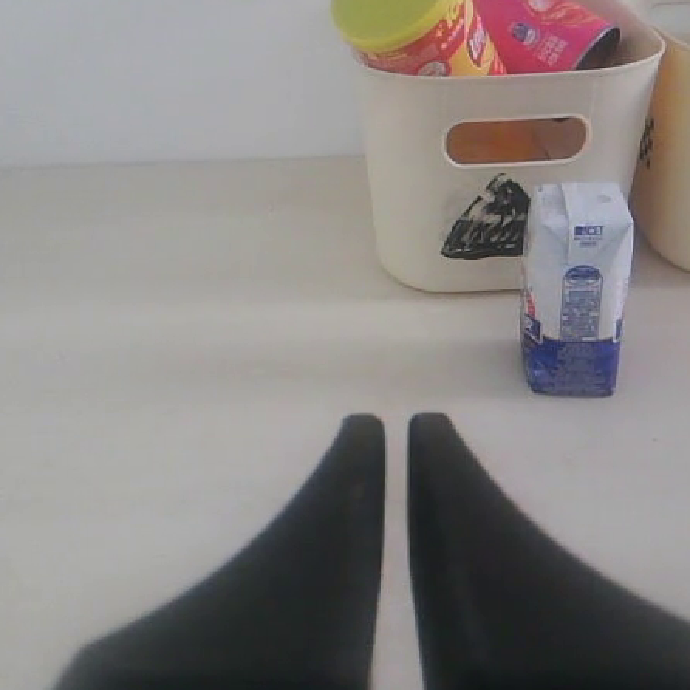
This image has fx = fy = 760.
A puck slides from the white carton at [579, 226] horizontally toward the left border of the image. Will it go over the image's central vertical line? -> Yes
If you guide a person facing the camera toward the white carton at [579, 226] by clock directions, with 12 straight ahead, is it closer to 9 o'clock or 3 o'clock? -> 9 o'clock
